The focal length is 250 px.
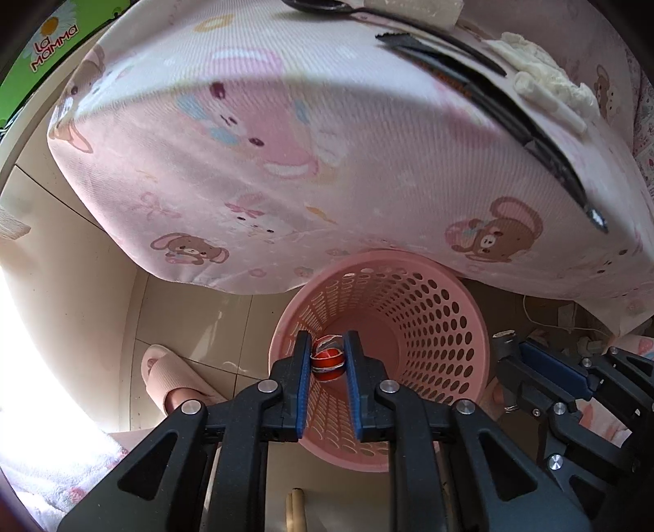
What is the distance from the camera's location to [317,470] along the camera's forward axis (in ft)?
1.28

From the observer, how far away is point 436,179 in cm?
8.0

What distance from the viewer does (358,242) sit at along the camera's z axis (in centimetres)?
24.6

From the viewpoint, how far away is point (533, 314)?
0.46m

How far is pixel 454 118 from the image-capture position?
5.4 centimetres

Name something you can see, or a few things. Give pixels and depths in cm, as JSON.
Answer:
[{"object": "pink perforated basket", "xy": [442, 327], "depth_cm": 32.0}, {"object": "pink slipper", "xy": [171, 380], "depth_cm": 35.0}]

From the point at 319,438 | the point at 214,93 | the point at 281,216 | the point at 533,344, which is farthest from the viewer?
the point at 319,438

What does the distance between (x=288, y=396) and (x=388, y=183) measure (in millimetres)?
87

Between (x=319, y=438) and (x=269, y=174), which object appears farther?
(x=319, y=438)

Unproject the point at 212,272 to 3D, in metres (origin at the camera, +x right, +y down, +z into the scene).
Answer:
(-0.143, -0.001, 0.296)

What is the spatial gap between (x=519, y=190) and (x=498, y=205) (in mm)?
15

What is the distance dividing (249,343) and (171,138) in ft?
1.38

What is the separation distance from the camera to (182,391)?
13.59 inches

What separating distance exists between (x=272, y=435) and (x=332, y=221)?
5.40 inches

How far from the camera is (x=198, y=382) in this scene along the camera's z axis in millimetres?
391

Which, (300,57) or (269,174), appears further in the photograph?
(269,174)

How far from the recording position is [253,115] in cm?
6.4

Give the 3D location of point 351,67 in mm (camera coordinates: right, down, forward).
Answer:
(8, -60, 55)
